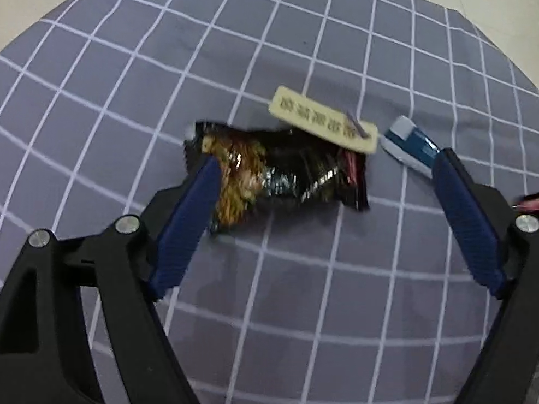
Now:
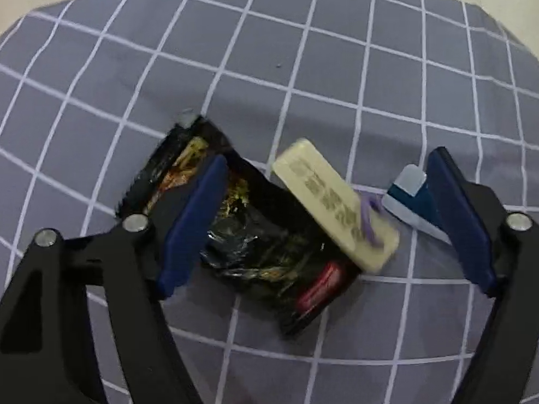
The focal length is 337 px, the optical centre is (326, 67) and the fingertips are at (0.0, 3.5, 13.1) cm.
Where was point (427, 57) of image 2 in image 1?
[415, 45]
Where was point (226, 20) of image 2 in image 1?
[264, 6]
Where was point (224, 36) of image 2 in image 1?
[263, 18]
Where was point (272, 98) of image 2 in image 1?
[301, 64]
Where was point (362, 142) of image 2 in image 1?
[366, 99]
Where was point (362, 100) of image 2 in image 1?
[366, 71]
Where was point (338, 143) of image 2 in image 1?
[348, 98]
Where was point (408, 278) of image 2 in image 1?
[401, 203]
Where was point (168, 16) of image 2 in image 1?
[219, 0]
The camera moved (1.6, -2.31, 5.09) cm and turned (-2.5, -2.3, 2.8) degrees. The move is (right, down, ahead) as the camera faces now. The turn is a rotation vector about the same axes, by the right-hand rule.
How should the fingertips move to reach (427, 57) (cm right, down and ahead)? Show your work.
Same point in image 1: (415, 45)
Lens distortion: small
With the camera's turn undone = (415, 45) rotated by (2.5, 2.3, -2.8) degrees = (428, 25)
Disparity in y = 25 - 57 = -32 px
Pixels from centre = 25 - 67 = -42 px
Depth = (focal length * move down - pixels from centre * move ahead) / disparity = (337 * (-2.31) - (-42) * 5.09) / (-32) = (-778.47 - (-213.78)) / (-32) = -564.69 / (-32) = 17.6 cm
Right of the camera ~ 5.5 cm
Down from the camera ~ -0.5 cm
From the fingertips = (right, down, depth) - fingertips = (5.5, -0.5, 17.6) - (0.0, 3.5, 13.1) = (5.5, -4.0, 4.5) cm
Between the fingers? no
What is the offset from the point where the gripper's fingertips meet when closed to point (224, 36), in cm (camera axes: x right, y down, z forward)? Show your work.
Same point in image 1: (263, 18)
Lens distortion: small
With the camera's turn undone = (263, 18) rotated by (2.5, 2.3, -2.8) degrees = (274, 6)
Disparity in x = 274 - 224 = 50 px
Pixels from centre = 274 - 326 = -52 px
Depth = (focal length * move right - pixels from centre * move ahead) / disparity = (337 * 1.6 - (-52) * 5.09) / 50 = (539.2 - (-264.68)) / 50 = 803.88 / 50 = 16.1 cm
Right of the camera = (x - centre x) * depth / focal length = (224 - 326) * 16.1 / 337 = -4.9 cm
Down from the camera = (y - centre y) * depth / focal length = (36 - 67) * 16.1 / 337 = -1.5 cm
From the fingertips = (right, down, depth) - fingertips = (-4.9, -1.5, 16.1) - (0.0, 3.5, 13.1) = (-4.9, -5.0, 3.0) cm
Between the fingers? no
